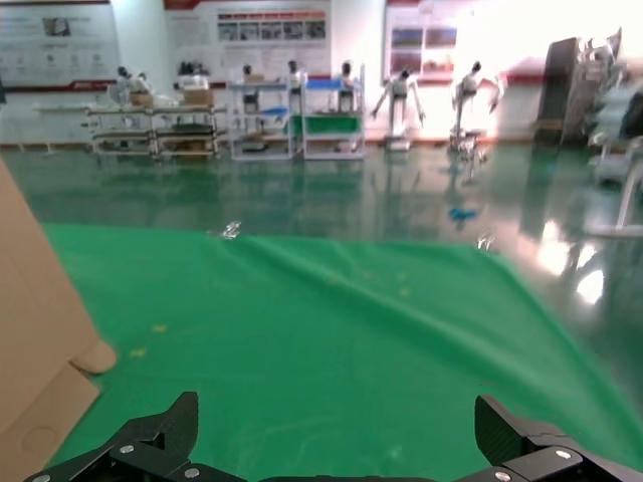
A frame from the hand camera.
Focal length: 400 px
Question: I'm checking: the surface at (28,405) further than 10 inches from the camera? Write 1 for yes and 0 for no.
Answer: 1

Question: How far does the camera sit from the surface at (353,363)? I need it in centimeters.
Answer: Approximately 48.6 centimeters.

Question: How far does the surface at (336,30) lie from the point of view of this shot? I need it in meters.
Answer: I'd estimate 5.822 meters.

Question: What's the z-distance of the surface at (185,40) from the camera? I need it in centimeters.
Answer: Close to 588.0 centimeters.

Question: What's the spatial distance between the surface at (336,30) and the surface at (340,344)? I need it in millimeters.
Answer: It's about 6248 millimeters.

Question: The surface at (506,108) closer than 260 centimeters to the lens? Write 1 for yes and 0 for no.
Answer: 0

